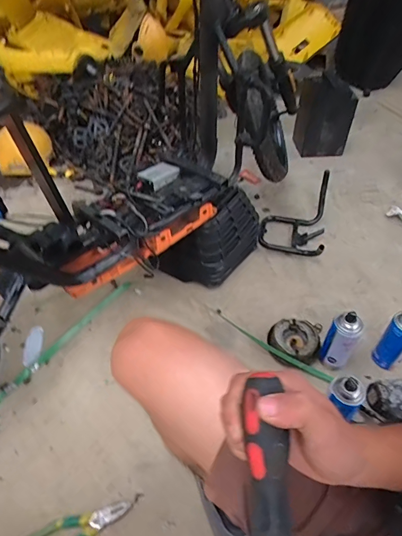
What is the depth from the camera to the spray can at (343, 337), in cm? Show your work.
Edges: (355, 312), (327, 367)
True size across the view: about 14.3 cm
Size in pixels = sqrt((355 - 327)^2 + (367 - 312)^2) = 62 px
Focal length: about 380 px
Distance = focal length * true size / size in pixels = 380 * 14.3 / 62 = 87.6 cm
